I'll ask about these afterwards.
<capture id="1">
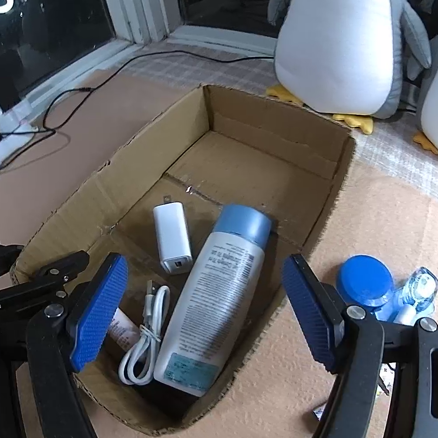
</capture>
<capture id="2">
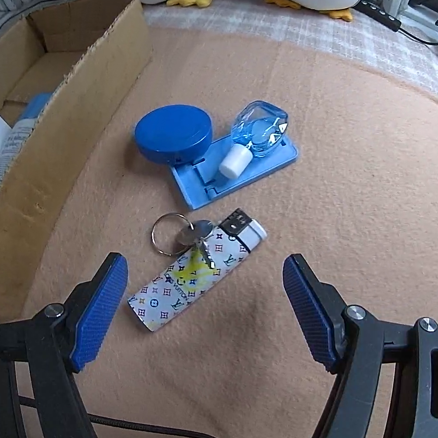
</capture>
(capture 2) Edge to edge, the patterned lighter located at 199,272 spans 2.3 cm.
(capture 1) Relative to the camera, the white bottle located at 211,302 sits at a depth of 16.1 cm.
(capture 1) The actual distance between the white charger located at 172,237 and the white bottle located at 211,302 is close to 5.6 cm.
